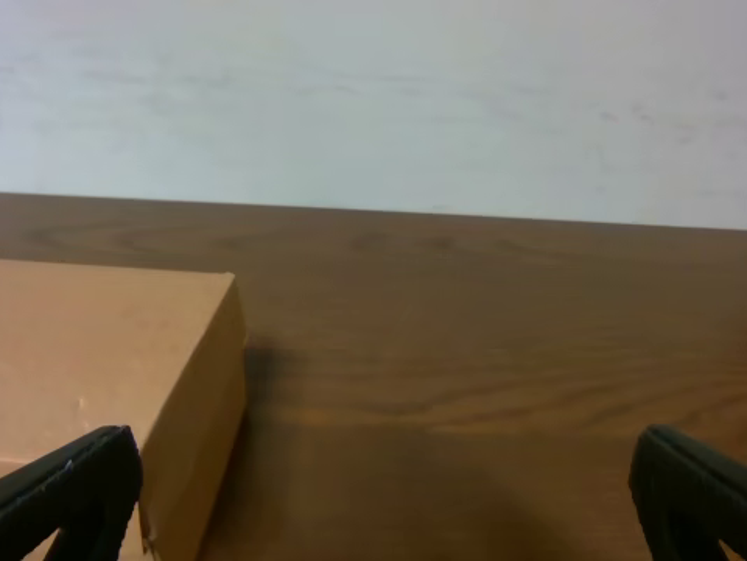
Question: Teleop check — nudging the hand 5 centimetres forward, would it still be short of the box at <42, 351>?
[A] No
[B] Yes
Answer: [B]

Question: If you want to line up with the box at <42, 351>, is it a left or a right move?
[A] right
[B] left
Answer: [B]

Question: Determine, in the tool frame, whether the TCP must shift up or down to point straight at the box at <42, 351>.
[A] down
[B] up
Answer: [A]

